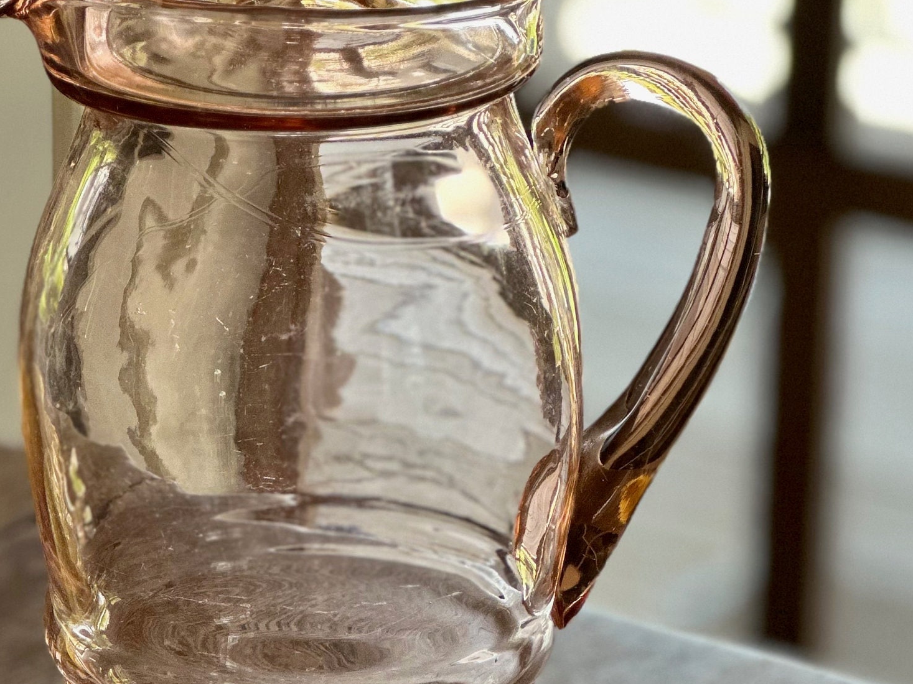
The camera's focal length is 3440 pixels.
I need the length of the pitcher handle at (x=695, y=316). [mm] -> Approx. 118 mm
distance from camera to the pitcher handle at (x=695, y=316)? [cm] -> Approx. 70.5 cm
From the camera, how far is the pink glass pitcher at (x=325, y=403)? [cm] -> Approx. 71.8 cm
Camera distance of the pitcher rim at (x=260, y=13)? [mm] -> Approx. 643 mm
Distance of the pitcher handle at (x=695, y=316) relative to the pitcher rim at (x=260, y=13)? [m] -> Approx. 0.121 m
